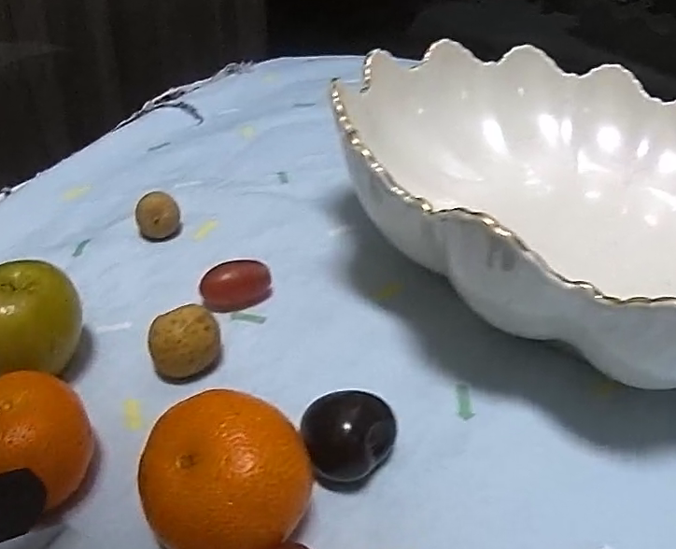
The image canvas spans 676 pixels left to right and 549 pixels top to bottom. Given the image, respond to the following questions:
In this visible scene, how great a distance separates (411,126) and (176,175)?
0.132m

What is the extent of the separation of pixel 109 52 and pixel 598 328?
0.571 m

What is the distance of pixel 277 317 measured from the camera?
0.224 meters

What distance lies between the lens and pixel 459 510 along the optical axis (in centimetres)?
15.5

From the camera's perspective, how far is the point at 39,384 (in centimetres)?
15.0

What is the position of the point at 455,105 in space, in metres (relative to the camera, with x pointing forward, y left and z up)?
(0.328, -0.067, 0.103)

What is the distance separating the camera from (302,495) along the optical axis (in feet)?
0.435

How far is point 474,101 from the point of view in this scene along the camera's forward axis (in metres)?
0.335

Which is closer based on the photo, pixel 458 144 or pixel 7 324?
pixel 7 324

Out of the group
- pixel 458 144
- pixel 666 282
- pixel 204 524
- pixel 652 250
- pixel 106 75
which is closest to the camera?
pixel 204 524

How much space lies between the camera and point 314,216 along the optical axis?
11.23 inches

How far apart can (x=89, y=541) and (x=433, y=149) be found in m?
0.254

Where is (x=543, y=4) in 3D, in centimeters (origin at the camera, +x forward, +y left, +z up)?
(53.3, -20.6, 29.5)

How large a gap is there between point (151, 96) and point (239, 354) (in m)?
0.525

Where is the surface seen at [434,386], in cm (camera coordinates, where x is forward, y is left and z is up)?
(19.6, -3.4, -3.8)

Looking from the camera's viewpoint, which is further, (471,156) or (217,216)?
(471,156)

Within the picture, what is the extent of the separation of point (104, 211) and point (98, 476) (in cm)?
17.2

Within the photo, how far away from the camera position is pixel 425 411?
0.613 feet

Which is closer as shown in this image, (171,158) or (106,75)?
(171,158)

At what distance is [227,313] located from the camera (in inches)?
8.93

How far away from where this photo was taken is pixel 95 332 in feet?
0.708

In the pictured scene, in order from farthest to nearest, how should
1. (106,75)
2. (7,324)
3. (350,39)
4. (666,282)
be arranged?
(350,39) > (106,75) > (666,282) > (7,324)

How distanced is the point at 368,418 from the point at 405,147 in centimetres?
17.2
